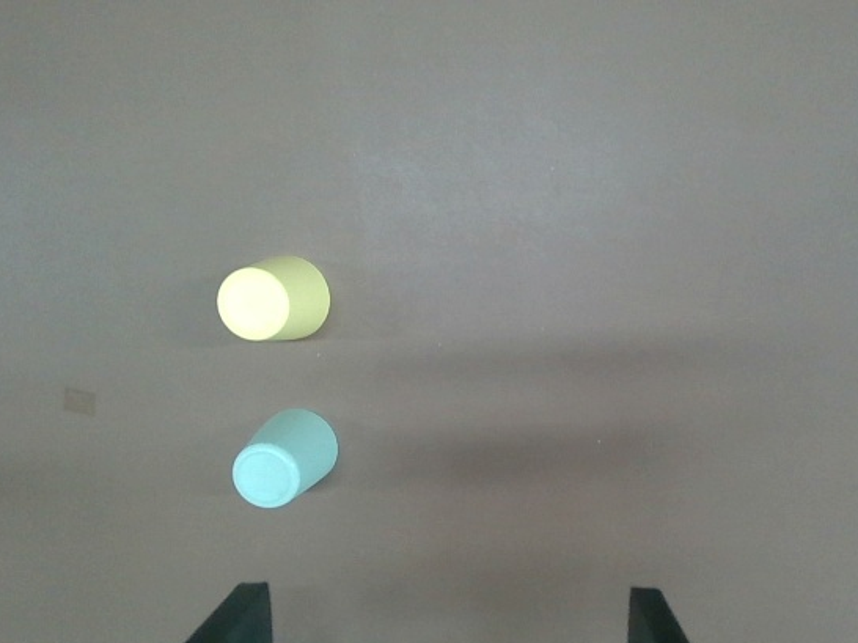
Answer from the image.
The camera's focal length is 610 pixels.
Q: From the middle of the image, which direction, left or right, should a sideways sweep go so that it reaches the border having never met the blue cup at [291, 455]?
A: right
Q: If the photo were a map with north at the top, would the yellow cup at [274, 299] be north of the blue cup at [291, 455]?
A: yes
Q: If the yellow cup at [274, 299] were nudged toward the picture's centre line, which way would it travel, right or left?
A: right
Q: Starting at the middle of the photo, does the path to the blue cup at [291, 455] head away from or towards the left border?
A: towards
